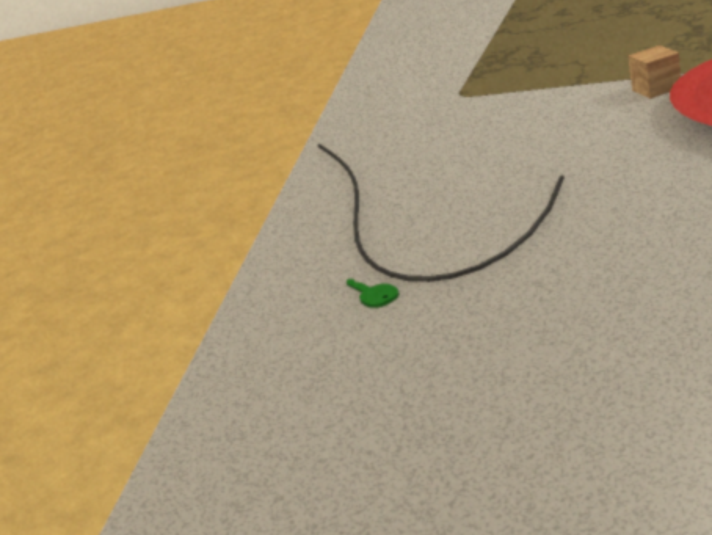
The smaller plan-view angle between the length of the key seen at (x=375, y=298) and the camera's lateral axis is 55°.
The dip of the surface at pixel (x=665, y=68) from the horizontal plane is 90°.
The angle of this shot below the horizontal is 27°.
